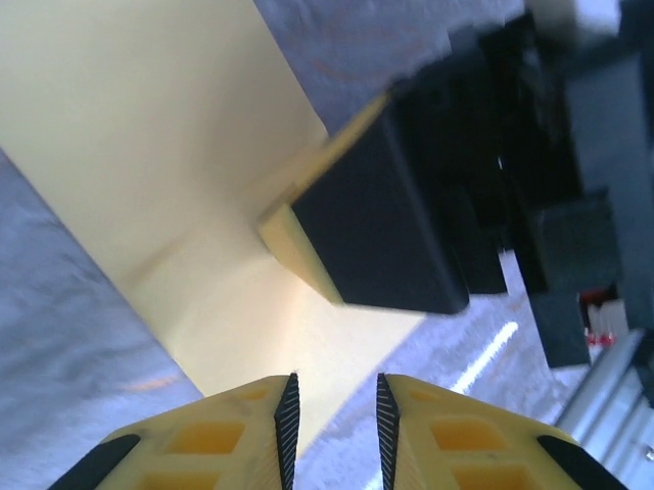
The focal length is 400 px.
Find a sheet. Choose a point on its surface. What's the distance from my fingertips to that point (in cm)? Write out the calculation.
Where the fingertips would meet: pixel (337, 396), depth ≈ 9.3 cm
Sheet: pixel (153, 133), depth ≈ 12.9 cm
Ahead = object depth − fingertip depth = 12.9 − 9.3 = 3.6 cm
Right of the fingertips ≈ -5.9 cm
Down from the fingertips ≈ -7.2 cm
Distance = √(ahead² + right² + down²) = √(3.6² + (-5.9)² + (-7.2)²) = 10.0 cm
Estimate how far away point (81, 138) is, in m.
0.119
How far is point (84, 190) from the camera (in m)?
0.120
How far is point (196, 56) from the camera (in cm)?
13.6
